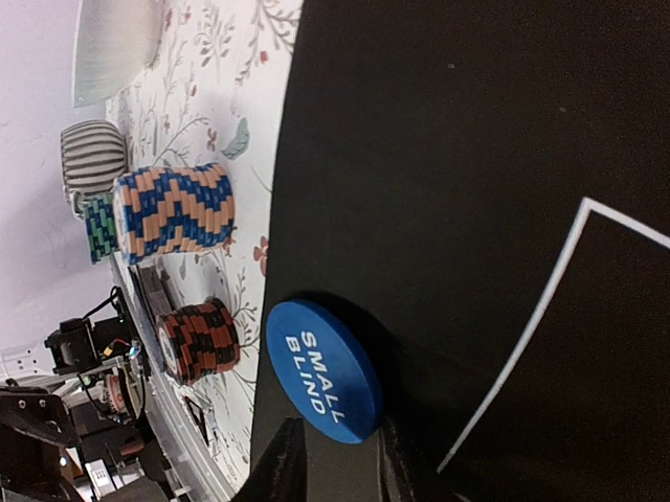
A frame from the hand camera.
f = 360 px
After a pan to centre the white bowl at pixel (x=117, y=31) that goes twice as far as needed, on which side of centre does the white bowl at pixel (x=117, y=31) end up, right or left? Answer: Right
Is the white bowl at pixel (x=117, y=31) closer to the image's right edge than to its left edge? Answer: No
